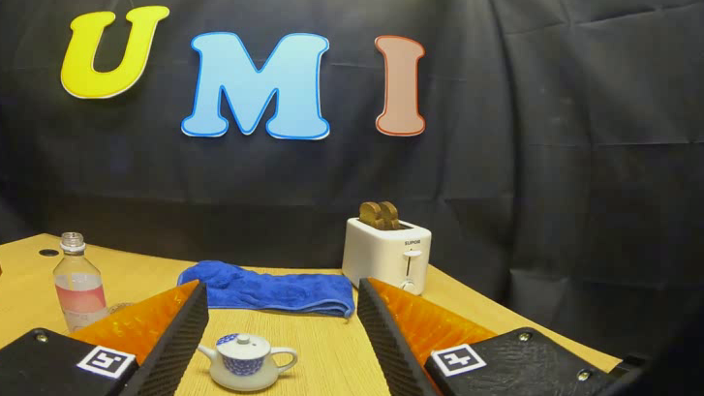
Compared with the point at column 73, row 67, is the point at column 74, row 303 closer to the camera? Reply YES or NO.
YES
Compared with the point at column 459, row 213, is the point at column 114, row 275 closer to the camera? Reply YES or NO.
YES
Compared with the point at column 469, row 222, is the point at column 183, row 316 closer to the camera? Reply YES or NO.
YES
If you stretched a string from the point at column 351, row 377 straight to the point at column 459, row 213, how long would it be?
23.8 inches
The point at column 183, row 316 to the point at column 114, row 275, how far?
23.9 inches
